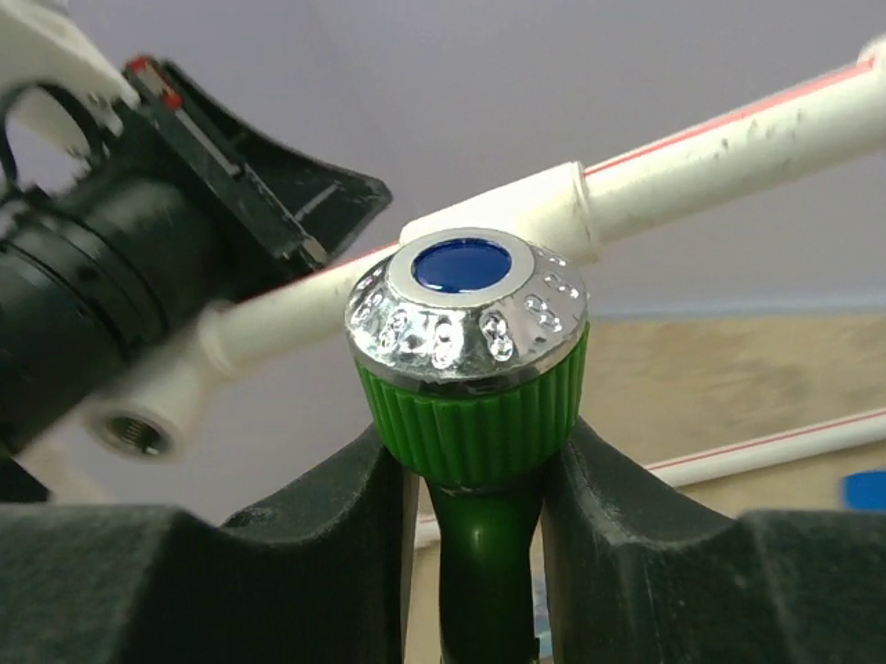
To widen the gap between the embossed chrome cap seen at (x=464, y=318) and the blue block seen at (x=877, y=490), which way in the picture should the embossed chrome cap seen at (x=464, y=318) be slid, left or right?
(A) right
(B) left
(B)
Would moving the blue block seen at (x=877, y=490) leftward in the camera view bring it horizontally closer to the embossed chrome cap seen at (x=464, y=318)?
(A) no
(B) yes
(B)
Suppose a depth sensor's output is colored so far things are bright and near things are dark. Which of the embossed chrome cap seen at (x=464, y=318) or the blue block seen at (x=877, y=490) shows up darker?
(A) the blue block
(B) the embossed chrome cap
(B)
